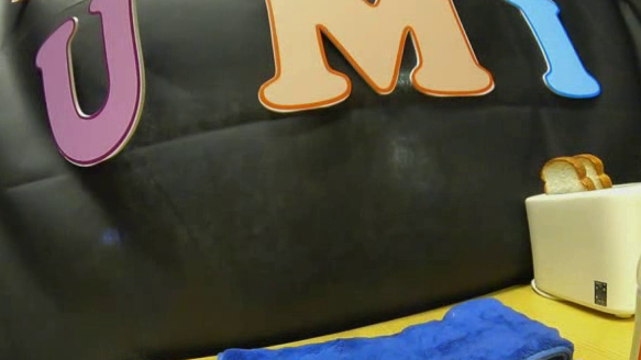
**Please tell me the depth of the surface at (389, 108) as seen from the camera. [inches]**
Its depth is about 17.6 in.

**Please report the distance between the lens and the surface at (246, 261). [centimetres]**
About 44.2 cm from the camera.

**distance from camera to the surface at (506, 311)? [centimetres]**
The surface at (506, 311) sits about 30.8 cm away.

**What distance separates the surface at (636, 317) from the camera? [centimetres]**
Roughly 11.9 cm.

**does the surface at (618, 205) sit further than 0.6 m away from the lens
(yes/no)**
No.

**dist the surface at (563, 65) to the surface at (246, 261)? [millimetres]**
Roughly 620 mm.

